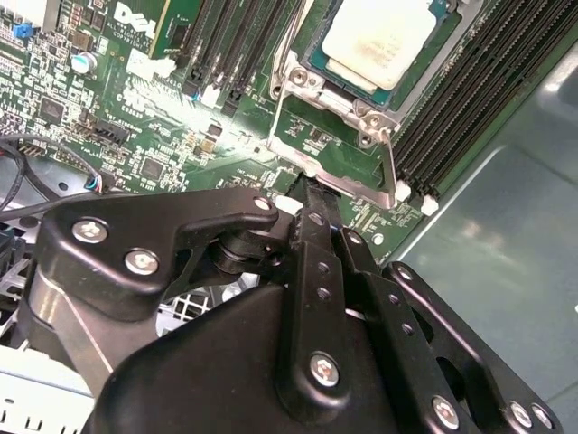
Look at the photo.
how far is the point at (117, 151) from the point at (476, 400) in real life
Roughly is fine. About 20 cm
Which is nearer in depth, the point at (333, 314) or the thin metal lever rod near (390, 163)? The point at (333, 314)
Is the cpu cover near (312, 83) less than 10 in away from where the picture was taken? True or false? True
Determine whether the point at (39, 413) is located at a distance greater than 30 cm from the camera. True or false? False
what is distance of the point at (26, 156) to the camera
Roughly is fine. About 21 cm
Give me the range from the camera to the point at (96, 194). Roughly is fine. About 20 cm
